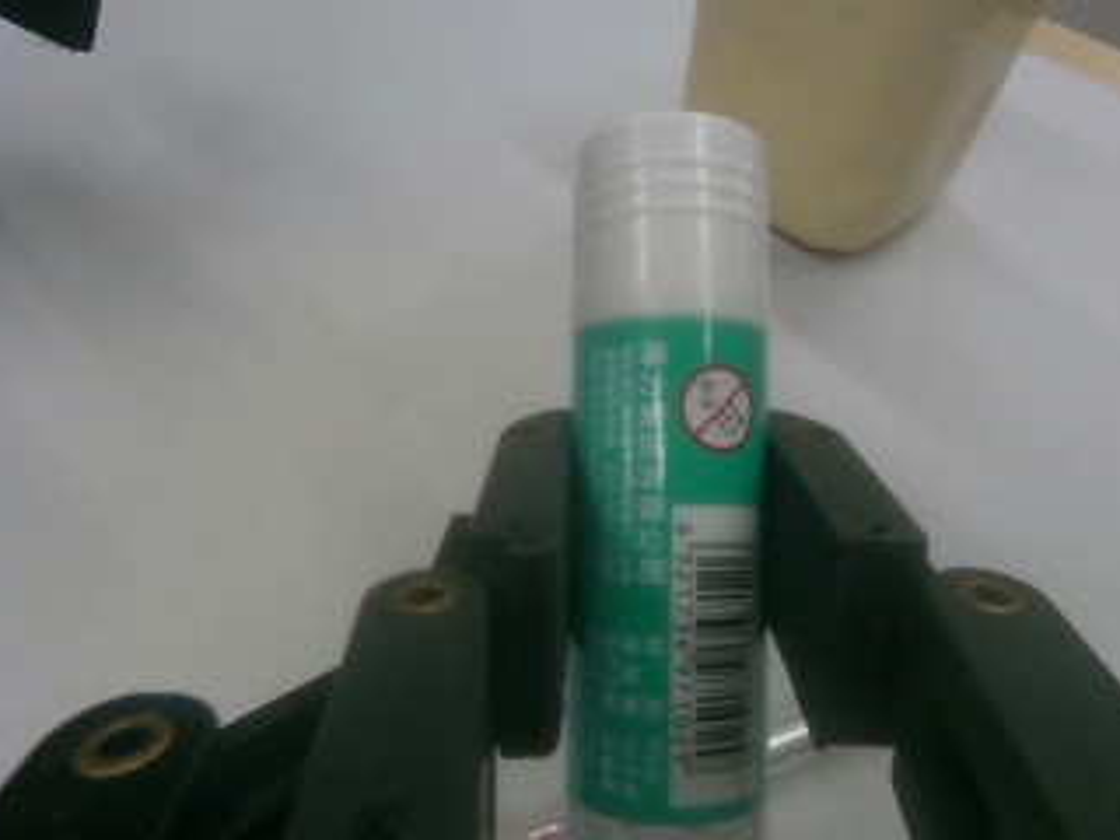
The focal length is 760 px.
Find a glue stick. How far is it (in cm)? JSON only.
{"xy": [666, 747], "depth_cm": 7.6}
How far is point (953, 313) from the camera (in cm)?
24.8
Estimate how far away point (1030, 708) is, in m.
0.05
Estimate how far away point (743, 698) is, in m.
0.08
